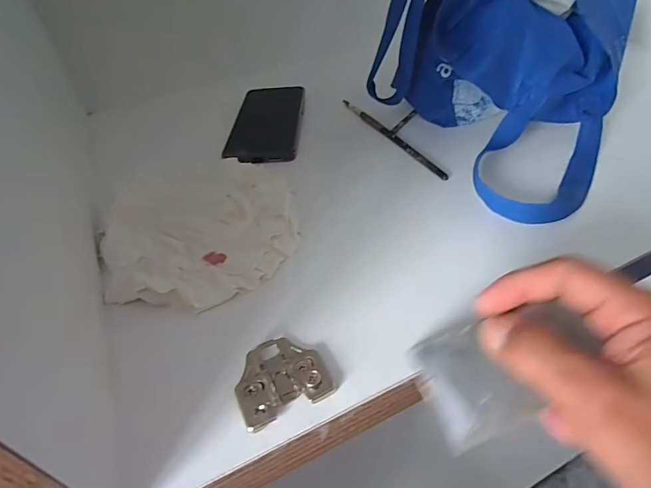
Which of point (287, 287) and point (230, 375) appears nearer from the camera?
point (230, 375)

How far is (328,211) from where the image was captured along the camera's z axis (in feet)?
1.18

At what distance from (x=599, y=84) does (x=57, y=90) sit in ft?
2.04

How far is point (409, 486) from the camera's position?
0.73 metres

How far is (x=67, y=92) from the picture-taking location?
0.53m

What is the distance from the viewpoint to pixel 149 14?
657 millimetres

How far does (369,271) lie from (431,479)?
23.05 inches

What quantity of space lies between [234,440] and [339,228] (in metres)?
0.18

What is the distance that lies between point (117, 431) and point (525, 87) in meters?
0.41

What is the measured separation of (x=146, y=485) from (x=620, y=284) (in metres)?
0.25

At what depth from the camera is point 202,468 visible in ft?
0.69

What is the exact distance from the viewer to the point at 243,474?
217 mm

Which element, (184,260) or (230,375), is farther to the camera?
(184,260)

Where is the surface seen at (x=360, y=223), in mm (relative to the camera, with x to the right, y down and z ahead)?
(30, -17, 352)

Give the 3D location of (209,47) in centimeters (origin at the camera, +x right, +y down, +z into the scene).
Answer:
(-20.8, -35.3, 73.1)

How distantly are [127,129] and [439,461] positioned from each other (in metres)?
0.77

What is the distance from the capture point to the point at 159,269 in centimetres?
30.8

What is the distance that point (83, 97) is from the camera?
21.94 inches

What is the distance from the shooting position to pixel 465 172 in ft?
1.24

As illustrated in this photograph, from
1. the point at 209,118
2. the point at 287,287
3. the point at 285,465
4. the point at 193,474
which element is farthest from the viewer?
the point at 209,118

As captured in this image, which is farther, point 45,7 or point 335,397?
point 45,7

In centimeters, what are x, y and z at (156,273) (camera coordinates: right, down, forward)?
(-12.7, 2.2, 30.6)

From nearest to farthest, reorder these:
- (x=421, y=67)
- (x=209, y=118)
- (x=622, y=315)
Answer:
(x=622, y=315), (x=421, y=67), (x=209, y=118)
